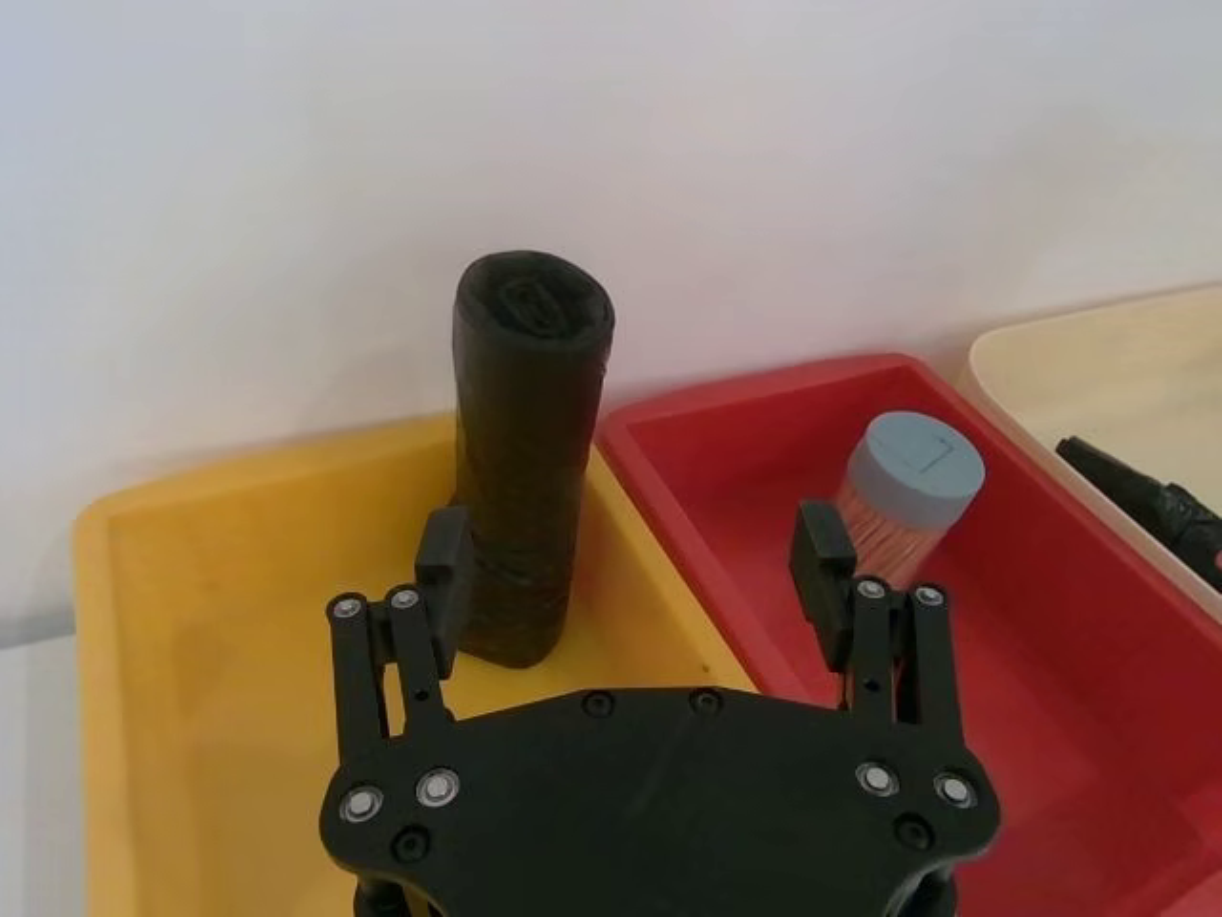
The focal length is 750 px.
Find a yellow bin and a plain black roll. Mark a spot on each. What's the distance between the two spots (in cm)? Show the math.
Yellow bin: at (210, 568), depth: about 28.2 cm
Plain black roll: at (531, 316), depth: about 20.5 cm
Gap in the image plane: about 15.2 cm
Depth gap = 28.2 - 20.5 = 7.7 cm
Straight-line distance = sqrt(gap in the image plane^2 + depth gap^2) = sqrt(15.2^2 + 7.7^2) = 17.0 cm
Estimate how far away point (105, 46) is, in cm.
18.0
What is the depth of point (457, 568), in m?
0.163
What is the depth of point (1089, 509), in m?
0.322
